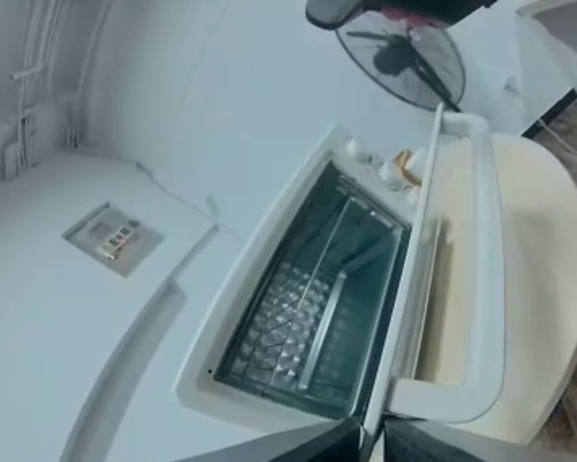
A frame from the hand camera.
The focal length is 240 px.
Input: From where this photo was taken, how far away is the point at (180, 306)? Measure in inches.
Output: 62.0
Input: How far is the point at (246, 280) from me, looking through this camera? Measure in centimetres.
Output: 23.4
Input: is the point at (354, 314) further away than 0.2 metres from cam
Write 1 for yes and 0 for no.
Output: 1
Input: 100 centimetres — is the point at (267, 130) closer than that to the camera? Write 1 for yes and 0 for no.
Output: 0
